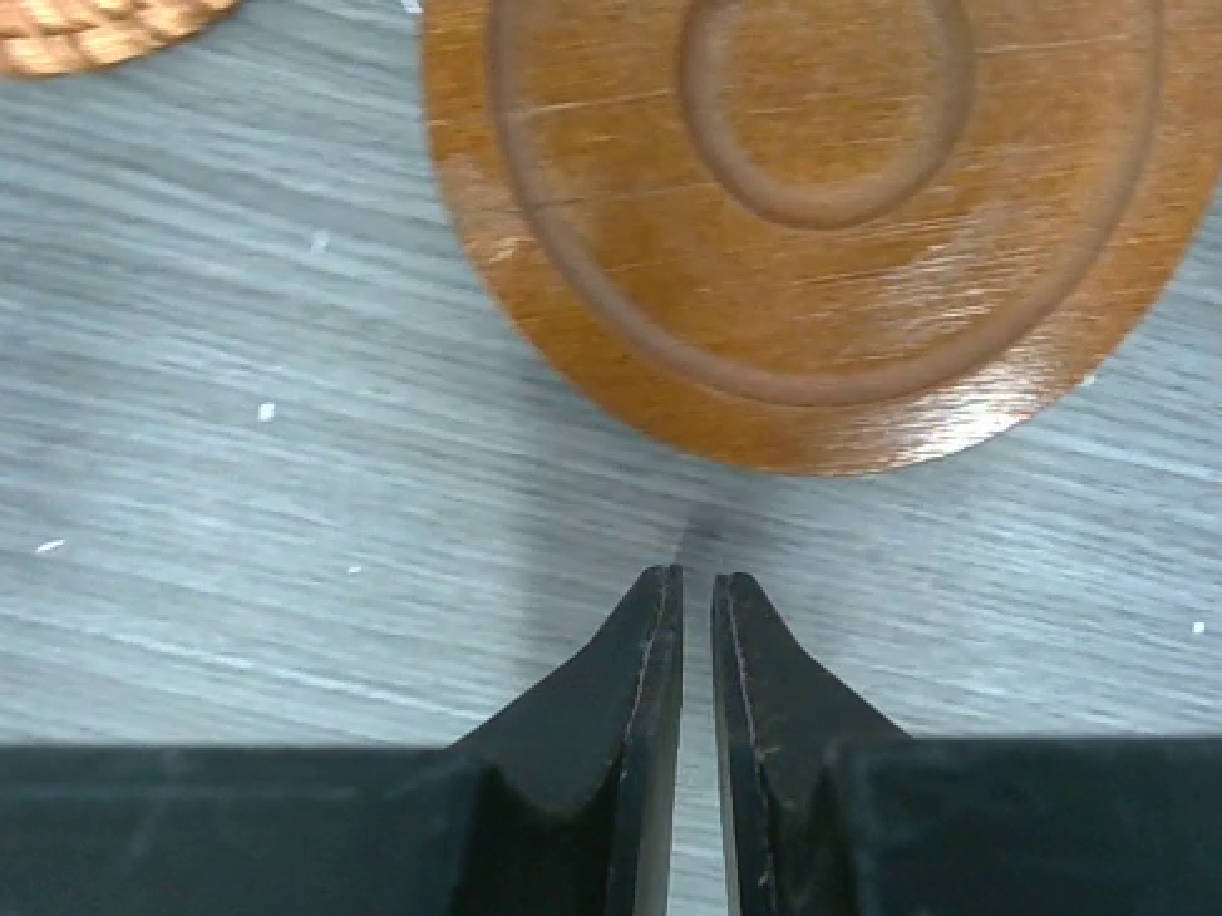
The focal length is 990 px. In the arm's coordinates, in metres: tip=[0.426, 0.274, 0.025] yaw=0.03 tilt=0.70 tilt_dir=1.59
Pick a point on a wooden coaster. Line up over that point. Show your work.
Wooden coaster: at (826, 156)
Where the gripper would land: (694, 579)
Offset right in the picture ≈ 0.018 m
Offset up in the picture ≈ 0.063 m
Picture right, in the arm's axes = (cos(yaw), sin(yaw)) = (cos(0.03), sin(0.03)) = (1.000, 0.030)
Picture up, in the arm's axes = (-sin(yaw), cos(yaw)) = (-0.030, 1.000)
Move = offset right × picture right + offset up × picture up = 0.018 × (1.000, 0.030) + 0.063 × (-0.030, 1.000) = (0.016, 0.064) m
Goal = tip + move = (0.426, 0.274) + (0.016, 0.064) = (0.442, 0.338) m
Length of the move = √(0.016² + 0.064²) = 0.066 m
Lined up before moving (within 0.02 m)? 0.066 ≥ 0.02, so no
